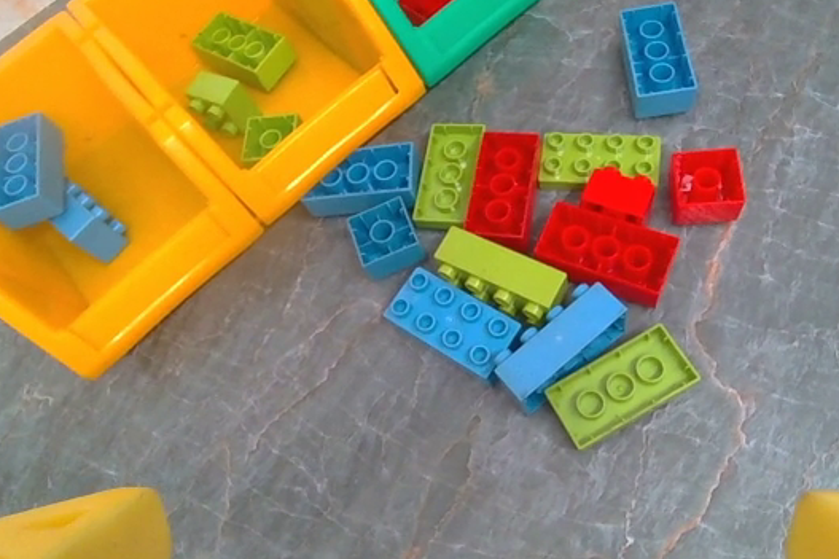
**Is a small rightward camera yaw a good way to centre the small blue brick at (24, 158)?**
No.

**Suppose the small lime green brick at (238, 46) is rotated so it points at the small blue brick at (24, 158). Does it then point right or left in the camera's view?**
Left.

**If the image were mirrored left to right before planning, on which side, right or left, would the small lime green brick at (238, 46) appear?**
Right.

